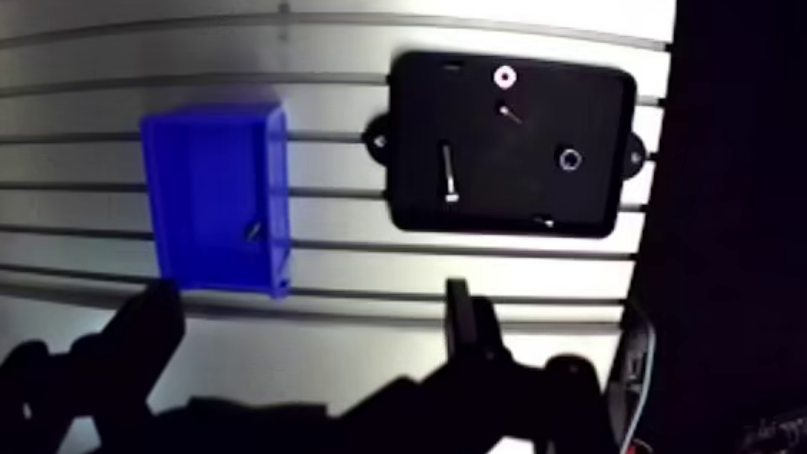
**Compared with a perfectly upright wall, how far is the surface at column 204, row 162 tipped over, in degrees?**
roughly 89 deg

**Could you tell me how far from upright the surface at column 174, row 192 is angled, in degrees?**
roughly 1 deg

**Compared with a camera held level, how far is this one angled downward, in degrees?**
roughly 67 deg

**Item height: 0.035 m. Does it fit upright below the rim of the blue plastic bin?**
yes

